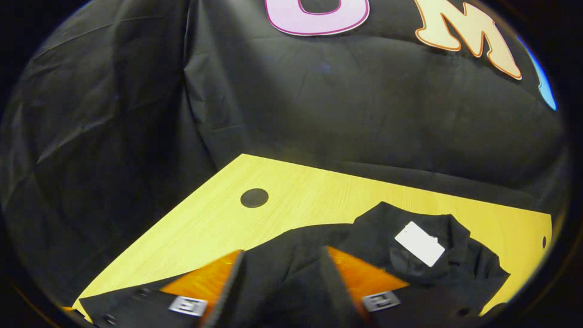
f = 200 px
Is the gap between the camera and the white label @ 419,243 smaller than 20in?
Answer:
Yes.
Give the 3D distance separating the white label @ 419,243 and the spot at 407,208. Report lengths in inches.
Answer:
Best guess: 3.1in.
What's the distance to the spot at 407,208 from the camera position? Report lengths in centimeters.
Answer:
Roughly 28.1cm.
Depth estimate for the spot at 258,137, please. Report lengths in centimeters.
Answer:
57.9cm.
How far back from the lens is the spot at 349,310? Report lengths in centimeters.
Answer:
The camera is 6.2cm from the spot at 349,310.
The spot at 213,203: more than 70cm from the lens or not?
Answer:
No.
